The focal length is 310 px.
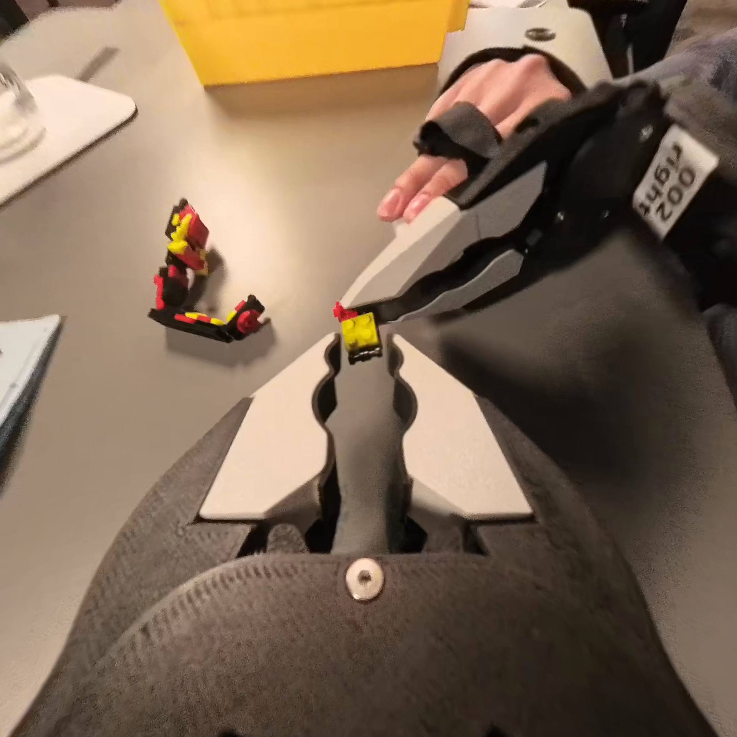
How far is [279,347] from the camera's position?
7.78 inches

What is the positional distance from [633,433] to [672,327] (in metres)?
0.08

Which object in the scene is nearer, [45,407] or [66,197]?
[45,407]

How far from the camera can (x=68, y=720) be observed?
1.52 inches

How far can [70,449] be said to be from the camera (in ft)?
0.57

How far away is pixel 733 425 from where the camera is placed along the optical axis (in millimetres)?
164

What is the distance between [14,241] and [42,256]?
36mm

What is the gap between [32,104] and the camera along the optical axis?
0.33 metres

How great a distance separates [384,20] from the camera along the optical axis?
0.30 metres

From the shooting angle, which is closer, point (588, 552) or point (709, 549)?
point (588, 552)

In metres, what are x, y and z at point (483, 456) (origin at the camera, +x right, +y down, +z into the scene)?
(0.028, 0.022, 0.076)

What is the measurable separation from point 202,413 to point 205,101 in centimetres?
35.3

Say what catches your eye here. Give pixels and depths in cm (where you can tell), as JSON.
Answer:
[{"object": "yellow box", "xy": [311, 40], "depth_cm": 31.4}, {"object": "grey table", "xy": [299, 179], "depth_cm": 26.8}, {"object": "booklet", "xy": [23, 367], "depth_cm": 19.2}, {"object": "glass", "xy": [16, 99]}]

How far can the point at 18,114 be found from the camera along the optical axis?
0.32 meters

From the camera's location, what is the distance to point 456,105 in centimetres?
13.7

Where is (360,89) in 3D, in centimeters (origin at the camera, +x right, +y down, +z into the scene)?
(-0.8, -29.7, 32.9)

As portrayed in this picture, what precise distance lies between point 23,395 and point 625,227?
0.42 m

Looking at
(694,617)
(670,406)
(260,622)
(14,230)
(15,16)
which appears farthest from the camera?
(15,16)
